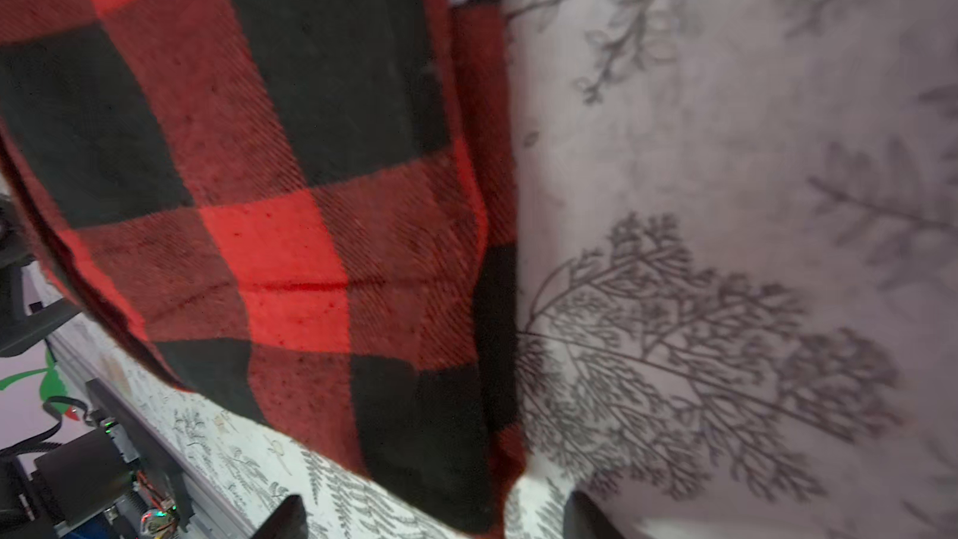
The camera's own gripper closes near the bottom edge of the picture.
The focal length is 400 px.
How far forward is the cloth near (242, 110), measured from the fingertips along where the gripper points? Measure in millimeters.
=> About 24 mm, forward only.
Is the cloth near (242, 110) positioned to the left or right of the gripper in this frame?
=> Left, I think.
